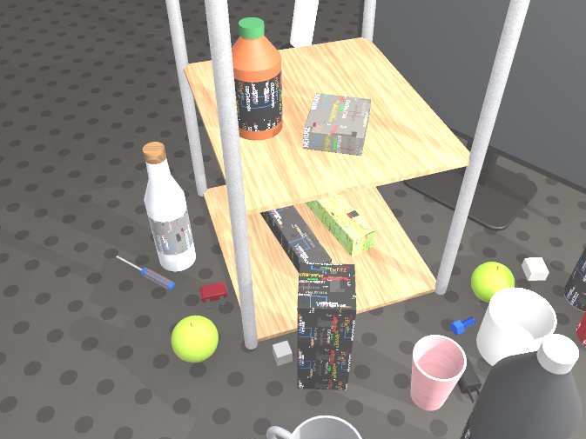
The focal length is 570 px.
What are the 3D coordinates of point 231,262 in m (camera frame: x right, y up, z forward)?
(-0.102, -0.071, 0.950)

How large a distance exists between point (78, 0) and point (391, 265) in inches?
51.54

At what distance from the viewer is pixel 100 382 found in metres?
0.804

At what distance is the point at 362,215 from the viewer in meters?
1.028

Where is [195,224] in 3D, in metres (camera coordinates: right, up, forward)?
(-0.174, -0.009, 1.025)

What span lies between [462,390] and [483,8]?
0.580 m

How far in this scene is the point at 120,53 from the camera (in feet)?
4.821

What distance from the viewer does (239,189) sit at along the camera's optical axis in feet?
2.038

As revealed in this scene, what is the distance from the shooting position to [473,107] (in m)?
0.990

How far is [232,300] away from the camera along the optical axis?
903 mm

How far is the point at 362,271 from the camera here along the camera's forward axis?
93.3 centimetres

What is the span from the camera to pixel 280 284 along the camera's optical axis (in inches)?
36.01

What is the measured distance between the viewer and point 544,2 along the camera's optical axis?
812 mm

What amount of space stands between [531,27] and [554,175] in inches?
10.00

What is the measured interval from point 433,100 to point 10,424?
845 millimetres

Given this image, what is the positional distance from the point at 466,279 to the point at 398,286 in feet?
0.387

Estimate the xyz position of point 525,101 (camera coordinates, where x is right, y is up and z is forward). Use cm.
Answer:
(37.9, 19.3, 91.6)
